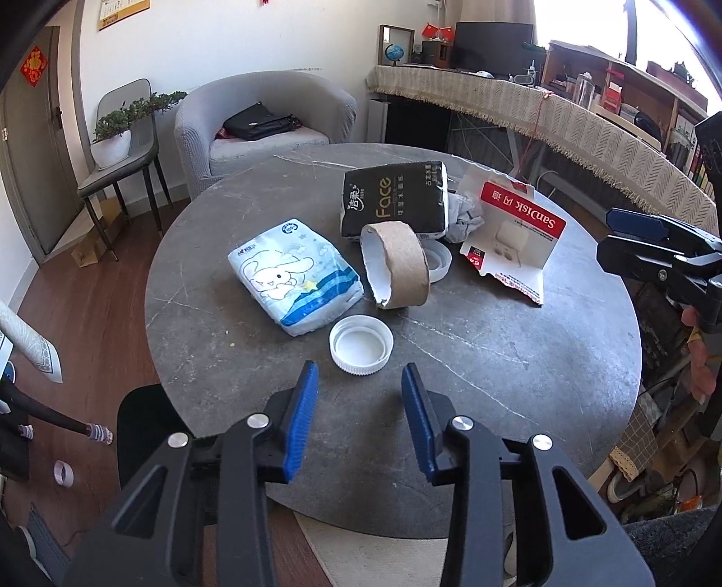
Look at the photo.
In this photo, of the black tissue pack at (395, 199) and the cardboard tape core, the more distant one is the black tissue pack.
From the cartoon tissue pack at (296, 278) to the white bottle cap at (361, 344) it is 2.0 in.
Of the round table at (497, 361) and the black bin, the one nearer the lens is the round table.
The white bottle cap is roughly 1.3 in across.
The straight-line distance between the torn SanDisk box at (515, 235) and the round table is 4.8 in.
